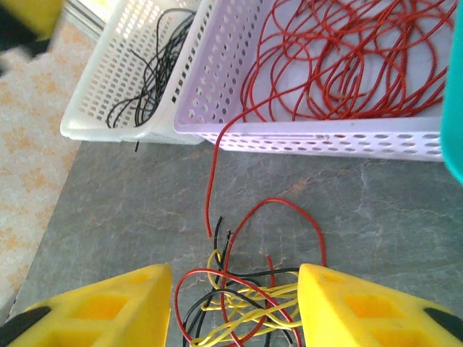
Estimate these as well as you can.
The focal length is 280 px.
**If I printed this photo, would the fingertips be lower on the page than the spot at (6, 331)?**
No.

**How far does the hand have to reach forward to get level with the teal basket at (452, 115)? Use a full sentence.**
Along where the gripper points, the separation between its tips and the teal basket at (452, 115) is 6cm.

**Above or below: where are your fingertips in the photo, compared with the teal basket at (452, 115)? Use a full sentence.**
In the photo, the fingertips are below the teal basket at (452, 115).

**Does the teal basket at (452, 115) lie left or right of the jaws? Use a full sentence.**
The lateral correction needed for the teal basket at (452, 115) is to the right.

